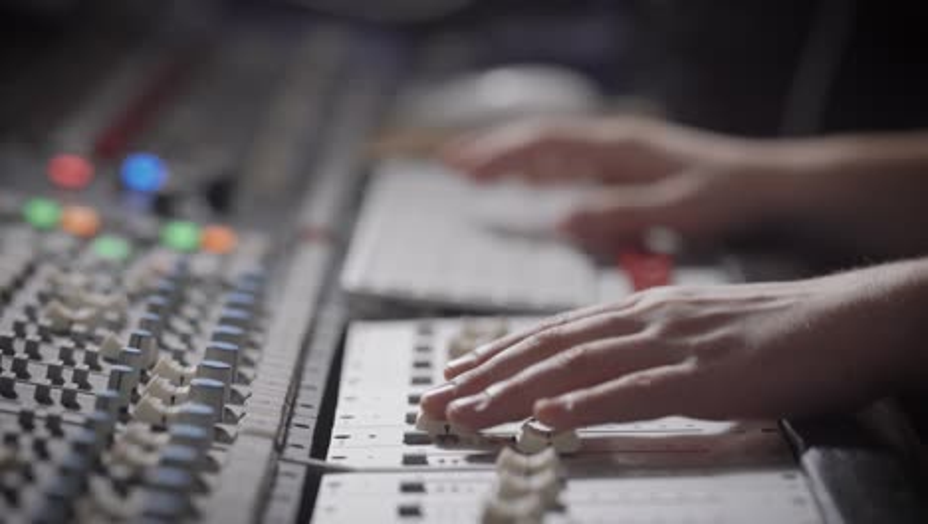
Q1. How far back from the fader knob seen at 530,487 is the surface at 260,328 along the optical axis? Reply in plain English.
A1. About 10.3 cm.

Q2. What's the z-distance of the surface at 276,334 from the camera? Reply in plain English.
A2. Estimated at 67.9 cm.

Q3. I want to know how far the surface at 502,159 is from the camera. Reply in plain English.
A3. Approximately 85.5 cm.

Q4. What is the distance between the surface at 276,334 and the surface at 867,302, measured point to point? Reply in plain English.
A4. Best guess: 22.7 cm.

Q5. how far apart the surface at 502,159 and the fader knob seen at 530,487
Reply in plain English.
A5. 30.5 cm or so.

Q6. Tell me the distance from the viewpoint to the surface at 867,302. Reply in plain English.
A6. The surface at 867,302 sits about 62.4 cm away.

